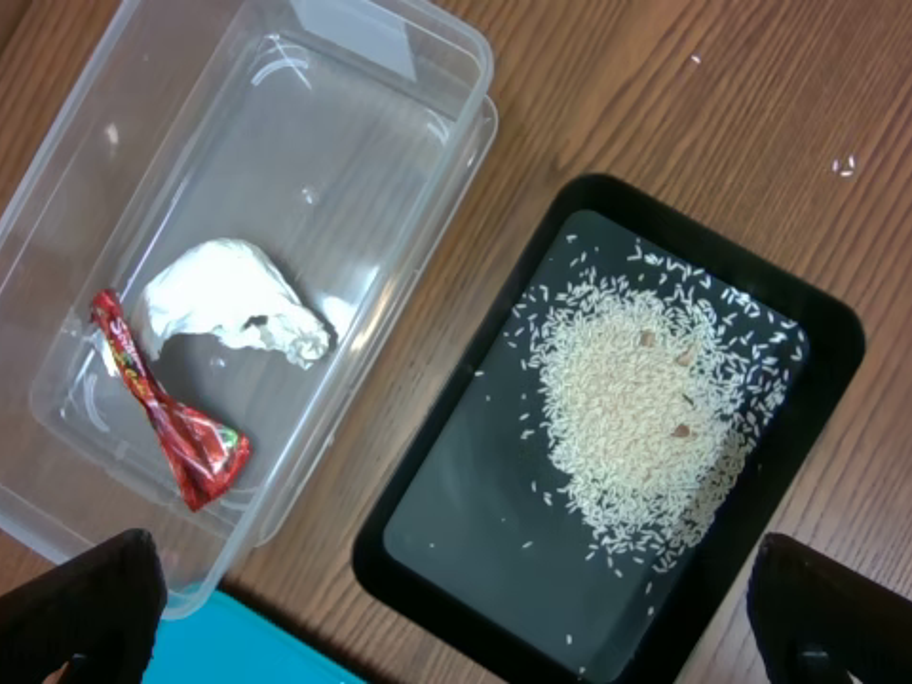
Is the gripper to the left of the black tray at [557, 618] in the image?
yes
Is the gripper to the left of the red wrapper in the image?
no
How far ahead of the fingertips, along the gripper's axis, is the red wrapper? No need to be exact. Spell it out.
twenty-four centimetres
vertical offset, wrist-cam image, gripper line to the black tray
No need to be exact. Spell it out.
down: twenty-four centimetres
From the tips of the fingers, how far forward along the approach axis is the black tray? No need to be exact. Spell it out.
twenty centimetres
